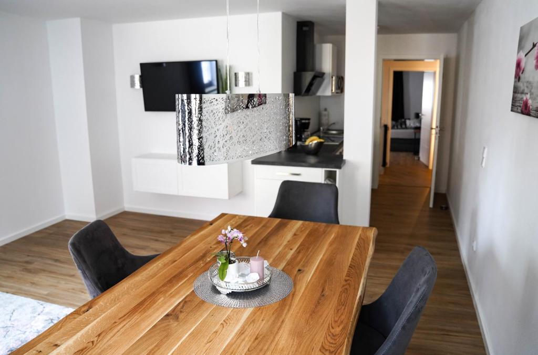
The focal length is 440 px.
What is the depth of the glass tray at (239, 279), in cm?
193.2
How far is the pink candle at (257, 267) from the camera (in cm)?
200.4
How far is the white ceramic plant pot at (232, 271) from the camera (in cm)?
199.2
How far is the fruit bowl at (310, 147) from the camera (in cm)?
439.1
